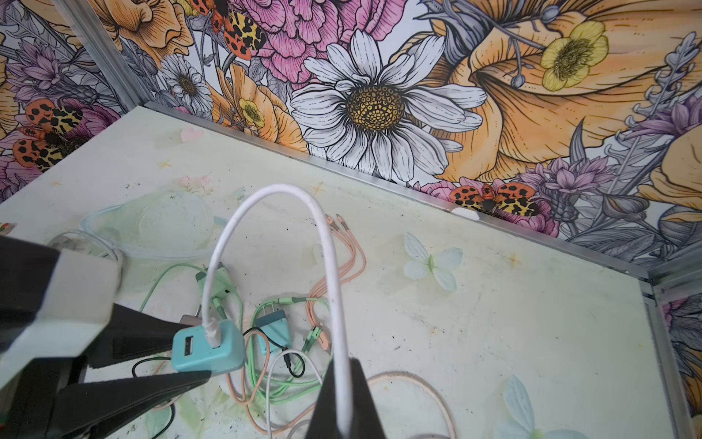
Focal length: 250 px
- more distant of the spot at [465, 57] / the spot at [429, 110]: The spot at [429, 110].
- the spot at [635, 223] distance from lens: 39.9 centimetres.
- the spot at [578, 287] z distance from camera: 40.7 centimetres.
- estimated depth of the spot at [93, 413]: 13.2 centimetres.
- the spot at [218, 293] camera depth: 36.1 centimetres.
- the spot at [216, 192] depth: 48.4 centimetres.
